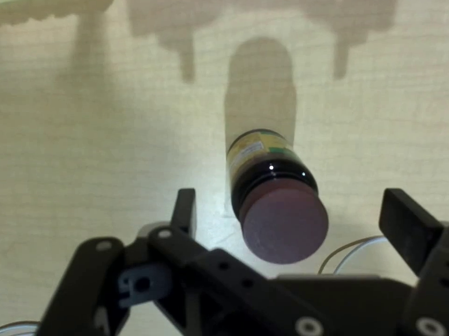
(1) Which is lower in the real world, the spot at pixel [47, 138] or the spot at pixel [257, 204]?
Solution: The spot at pixel [47, 138]
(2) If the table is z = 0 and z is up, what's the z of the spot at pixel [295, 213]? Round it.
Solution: 4 inches
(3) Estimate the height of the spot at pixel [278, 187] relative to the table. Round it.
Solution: 4 inches
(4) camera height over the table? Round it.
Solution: 9 inches
